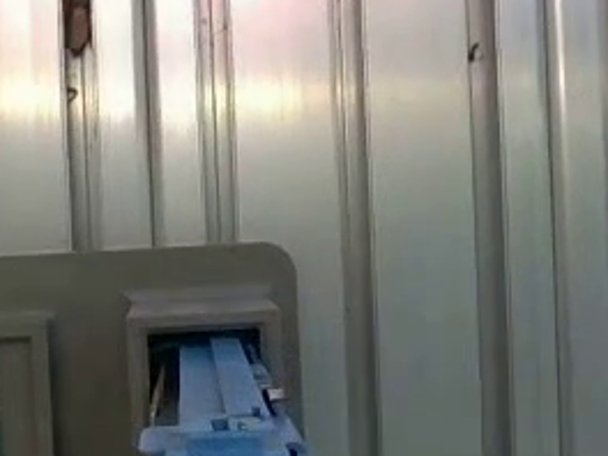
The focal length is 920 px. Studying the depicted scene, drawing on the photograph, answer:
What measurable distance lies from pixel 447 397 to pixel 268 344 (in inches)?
2.88

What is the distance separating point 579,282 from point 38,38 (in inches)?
6.97

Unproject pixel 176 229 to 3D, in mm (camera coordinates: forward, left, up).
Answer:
(268, 38, 0)

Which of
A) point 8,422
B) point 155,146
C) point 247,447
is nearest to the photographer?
point 247,447

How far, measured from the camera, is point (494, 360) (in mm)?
283

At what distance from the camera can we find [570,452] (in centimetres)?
28.6

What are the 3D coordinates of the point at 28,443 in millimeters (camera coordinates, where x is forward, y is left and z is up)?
(248, 77, -60)

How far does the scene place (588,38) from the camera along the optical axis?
0.932 ft

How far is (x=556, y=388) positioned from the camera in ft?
0.935

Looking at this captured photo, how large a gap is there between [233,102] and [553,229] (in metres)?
0.103

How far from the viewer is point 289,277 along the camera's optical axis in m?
0.266

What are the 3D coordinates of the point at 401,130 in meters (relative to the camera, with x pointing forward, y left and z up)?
(0.277, -0.028, 0.029)

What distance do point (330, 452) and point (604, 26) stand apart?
0.500ft

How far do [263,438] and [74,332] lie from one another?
0.137 meters

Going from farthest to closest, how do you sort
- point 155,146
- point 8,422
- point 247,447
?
point 155,146, point 8,422, point 247,447

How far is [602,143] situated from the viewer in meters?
0.286

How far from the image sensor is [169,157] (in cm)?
26.7

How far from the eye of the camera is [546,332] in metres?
0.284

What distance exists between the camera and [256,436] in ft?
0.438

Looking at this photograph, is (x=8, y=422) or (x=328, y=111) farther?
(x=328, y=111)

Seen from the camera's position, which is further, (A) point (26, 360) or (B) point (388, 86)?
(B) point (388, 86)

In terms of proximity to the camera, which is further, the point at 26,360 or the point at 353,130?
the point at 353,130
